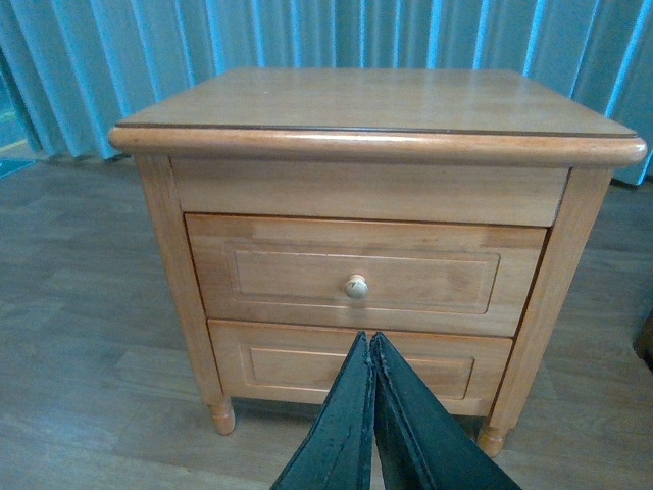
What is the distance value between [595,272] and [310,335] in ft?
2.918

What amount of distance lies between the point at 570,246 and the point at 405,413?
0.402m

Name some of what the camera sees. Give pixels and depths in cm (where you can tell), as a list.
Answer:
- honey-brown nightstand (378, 102)
- shallower drawer (297, 369): 54.2 cm

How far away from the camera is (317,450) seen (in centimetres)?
6.3

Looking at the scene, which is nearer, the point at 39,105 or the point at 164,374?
the point at 164,374

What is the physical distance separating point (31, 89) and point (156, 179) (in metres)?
1.803

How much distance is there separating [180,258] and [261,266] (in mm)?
93

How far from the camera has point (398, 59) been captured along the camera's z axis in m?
1.401

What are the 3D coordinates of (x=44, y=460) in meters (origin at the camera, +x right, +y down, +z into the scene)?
(-0.437, 0.327, 0.623)

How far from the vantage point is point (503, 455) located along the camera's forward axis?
0.614m

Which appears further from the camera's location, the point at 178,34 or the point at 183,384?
the point at 178,34

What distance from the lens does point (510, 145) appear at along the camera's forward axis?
1.120 feet

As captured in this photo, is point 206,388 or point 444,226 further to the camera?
point 206,388

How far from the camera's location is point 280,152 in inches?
14.32

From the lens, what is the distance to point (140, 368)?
0.782 meters

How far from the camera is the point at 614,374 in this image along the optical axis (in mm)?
747

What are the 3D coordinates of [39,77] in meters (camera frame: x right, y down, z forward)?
(-1.175, -0.707, 1.644)

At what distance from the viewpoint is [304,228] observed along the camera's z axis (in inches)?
16.53
